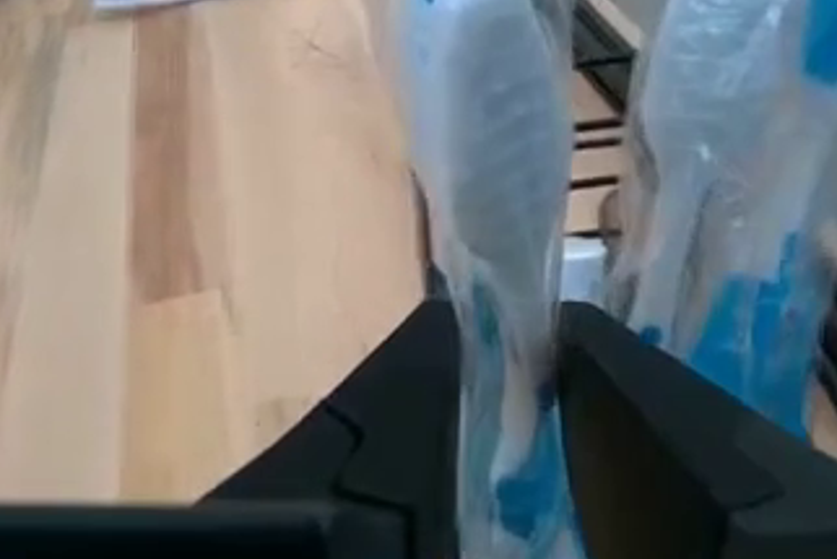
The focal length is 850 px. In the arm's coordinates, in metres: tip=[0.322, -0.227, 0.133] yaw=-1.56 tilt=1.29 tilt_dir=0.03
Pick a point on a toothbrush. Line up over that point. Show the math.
Toothbrush: at (713, 71)
Where the gripper would land: (508, 332)
Offset right in the picture ≈ 0.031 m
Offset up in the picture ≈ 0.028 m
Picture right, in the arm's axes = (cos(yaw), sin(yaw)) = (cos(-1.56), sin(-1.56)) = (0.011, -1.000)
Picture up, in the arm's axes = (-sin(yaw), cos(yaw)) = (1.000, 0.011)
Move = offset right * picture right + offset up * picture up = 0.031 * (0.011, -1.000) + 0.028 * (1.000, 0.011) = (0.028, -0.031) m
Goal = tip + move = (0.322, -0.227) + (0.028, -0.031) = (0.350, -0.258) m
Distance to move = sqrt(0.028^2 + (-0.031)^2) = 0.042 m
Already lined up (within 0.02 m)? 0.042 >= 0.02, so no
